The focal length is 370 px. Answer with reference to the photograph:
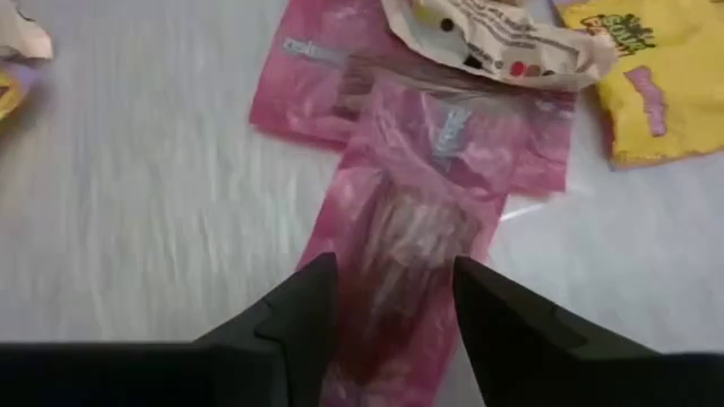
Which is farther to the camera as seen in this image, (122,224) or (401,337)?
(122,224)

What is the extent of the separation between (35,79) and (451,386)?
0.20 meters

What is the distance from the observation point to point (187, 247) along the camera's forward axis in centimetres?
12.6

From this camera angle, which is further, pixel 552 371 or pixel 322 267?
pixel 322 267

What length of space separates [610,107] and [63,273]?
19.4cm

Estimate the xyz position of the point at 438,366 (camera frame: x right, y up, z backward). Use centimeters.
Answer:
(2.2, -4.8, -10.8)

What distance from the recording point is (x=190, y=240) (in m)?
0.13

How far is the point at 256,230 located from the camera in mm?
125

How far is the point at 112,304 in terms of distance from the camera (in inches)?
4.81

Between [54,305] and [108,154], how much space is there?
5.6 centimetres

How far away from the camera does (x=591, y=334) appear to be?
6.2cm

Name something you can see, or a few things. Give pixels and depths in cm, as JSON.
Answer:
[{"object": "pink candy packet", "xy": [413, 231], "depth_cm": 11.5}]

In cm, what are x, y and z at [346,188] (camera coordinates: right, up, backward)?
(-0.5, 0.5, -12.3)

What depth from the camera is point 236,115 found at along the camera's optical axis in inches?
5.45

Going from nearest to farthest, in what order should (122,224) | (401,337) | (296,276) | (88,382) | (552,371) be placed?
(88,382), (552,371), (296,276), (401,337), (122,224)

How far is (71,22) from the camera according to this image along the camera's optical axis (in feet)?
0.52

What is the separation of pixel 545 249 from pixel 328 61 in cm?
10.1

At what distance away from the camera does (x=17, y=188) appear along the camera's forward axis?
138mm
